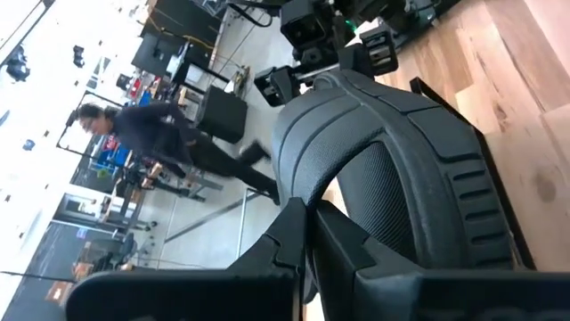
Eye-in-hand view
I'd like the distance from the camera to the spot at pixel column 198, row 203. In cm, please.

Its depth is about 434.2 centimetres.

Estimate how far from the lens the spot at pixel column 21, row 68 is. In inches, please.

Depth: 142.5 inches.

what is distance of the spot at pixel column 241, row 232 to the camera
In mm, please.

Somewhere near 2993 millimetres.

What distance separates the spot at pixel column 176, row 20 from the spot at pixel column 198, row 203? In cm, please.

Around 281.9 centimetres.

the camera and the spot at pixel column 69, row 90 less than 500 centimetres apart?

yep

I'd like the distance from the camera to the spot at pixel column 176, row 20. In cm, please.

Roughly 438.1 centimetres.

